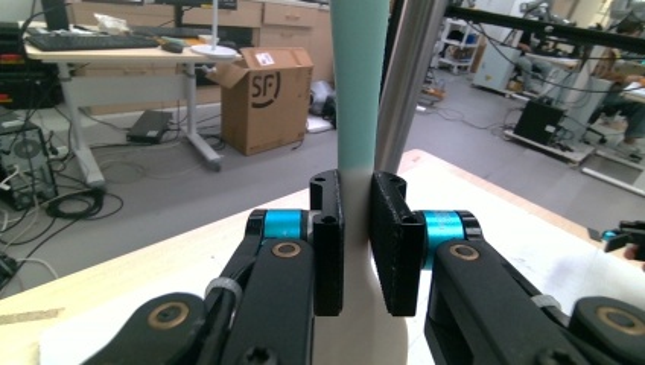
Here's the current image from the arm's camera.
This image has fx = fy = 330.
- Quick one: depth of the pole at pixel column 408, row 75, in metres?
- around 0.16 m
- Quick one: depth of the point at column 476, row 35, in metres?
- around 5.68 m
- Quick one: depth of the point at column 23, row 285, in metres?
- around 1.08 m
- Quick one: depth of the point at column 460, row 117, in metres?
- around 3.66 m
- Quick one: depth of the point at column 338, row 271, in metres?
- around 0.08 m
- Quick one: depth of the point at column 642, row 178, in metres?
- around 2.85 m
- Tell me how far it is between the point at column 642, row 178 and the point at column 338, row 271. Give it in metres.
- around 3.92 m
